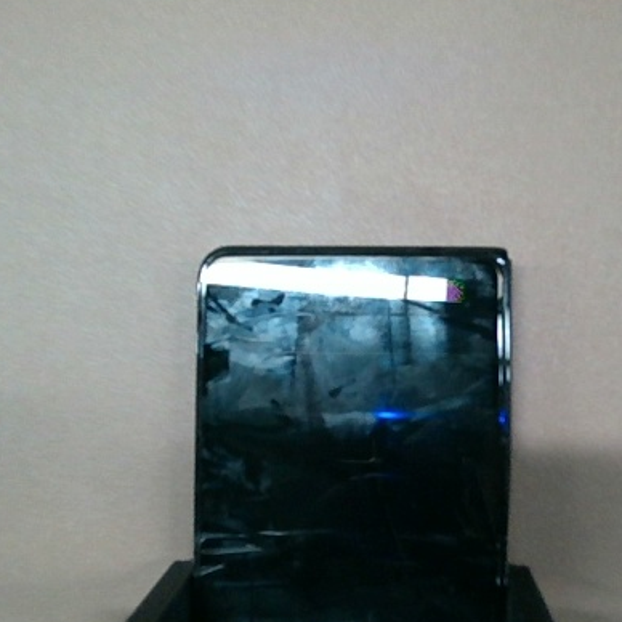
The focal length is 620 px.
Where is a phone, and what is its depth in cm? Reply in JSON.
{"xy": [355, 364], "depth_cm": 13.9}
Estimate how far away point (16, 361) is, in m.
0.157
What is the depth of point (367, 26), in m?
0.153
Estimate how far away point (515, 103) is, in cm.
15.2
